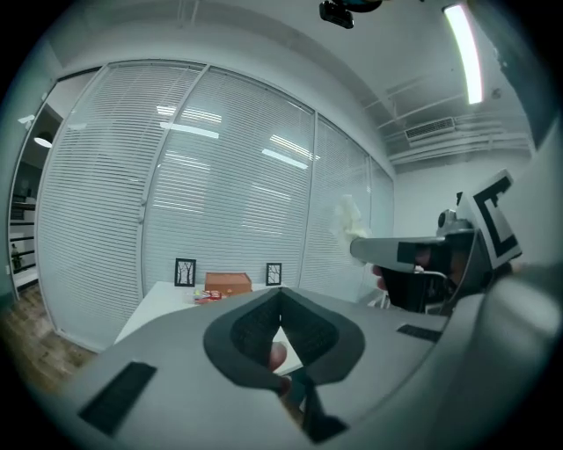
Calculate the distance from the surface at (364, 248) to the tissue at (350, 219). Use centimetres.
4.3 cm
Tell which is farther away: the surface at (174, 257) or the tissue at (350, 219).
the surface at (174, 257)
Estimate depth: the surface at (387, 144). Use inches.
83.7 in
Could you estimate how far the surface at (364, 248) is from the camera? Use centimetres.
12.9 cm
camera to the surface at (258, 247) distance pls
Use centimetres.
84.7 cm
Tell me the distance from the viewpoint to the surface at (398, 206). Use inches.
82.6 in
